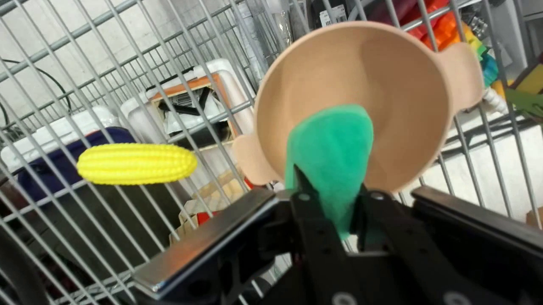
Input: Tell me how far into the scene the tan bowl at column 402, row 106 sits, measured from the camera. [metres] Number only.
Output: 0.22
Input: For the yellow corn toy at column 135, row 164 and the point at column 387, row 209, how much farther from the camera is the first? [metres] Number only.
Output: 0.12
Input: How far is the point at column 524, row 107 from where the picture was taken? [metres] Number only.
Output: 0.23
Input: How far is the yellow corn toy at column 135, row 164 located from the tan bowl at column 402, row 106? [metres] Number only.
Output: 0.20
Input: closest to cam between the point at column 286, row 93 and the point at column 483, row 235?
Output: point at column 483, row 235
Input: Report the depth value at the point at column 345, row 41. [metres] Number only.
Output: 0.20
Input: Quick one: depth of the point at column 267, row 259? [metres] Number only.
Output: 0.12
